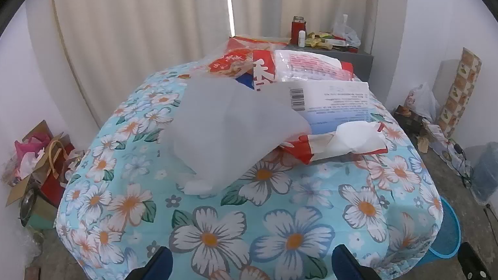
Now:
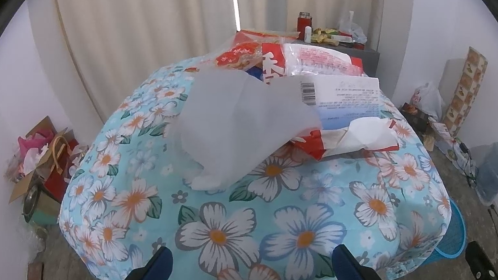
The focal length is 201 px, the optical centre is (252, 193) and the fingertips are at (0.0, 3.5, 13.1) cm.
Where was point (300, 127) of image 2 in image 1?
[290, 132]
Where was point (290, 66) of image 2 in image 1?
[280, 72]
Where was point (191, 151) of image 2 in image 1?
[183, 156]
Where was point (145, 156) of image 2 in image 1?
[139, 162]
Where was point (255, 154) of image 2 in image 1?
[244, 159]
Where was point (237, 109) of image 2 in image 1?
[227, 116]
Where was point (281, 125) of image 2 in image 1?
[271, 130]
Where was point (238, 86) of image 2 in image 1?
[228, 93]
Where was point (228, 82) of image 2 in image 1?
[219, 89]
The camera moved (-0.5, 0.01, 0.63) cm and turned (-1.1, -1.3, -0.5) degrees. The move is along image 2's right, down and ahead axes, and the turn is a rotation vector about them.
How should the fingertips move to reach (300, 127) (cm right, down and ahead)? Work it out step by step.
In image 1: (290, 132)
Lens distortion: small
Without the rotation = (290, 132) rotated by (1.1, 1.3, 0.5) degrees = (296, 128)
Shift in x = 296 − 300 = -4 px, too small to triangulate
Depth ≈ 18.0 cm
Right of the camera ≈ 4.6 cm
Down from the camera ≈ -6.2 cm
From the fingertips = (right, down, depth) − fingertips = (4.6, -6.2, 18.0) − (0.0, 3.5, 13.1) = (4.6, -9.7, 4.9) cm
Would the fingertips close on that exact spot? no
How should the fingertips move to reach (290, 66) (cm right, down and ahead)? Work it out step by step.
In image 1: (280, 72)
Lens distortion: too large to triangulate
Depth ≈ 21.4 cm
Right of the camera ≈ 4.8 cm
Down from the camera ≈ -16.0 cm
From the fingertips = (right, down, depth) − fingertips = (4.8, -16.0, 21.4) − (0.0, 3.5, 13.1) = (4.8, -19.5, 8.3) cm
Would the fingertips close on that exact spot? no
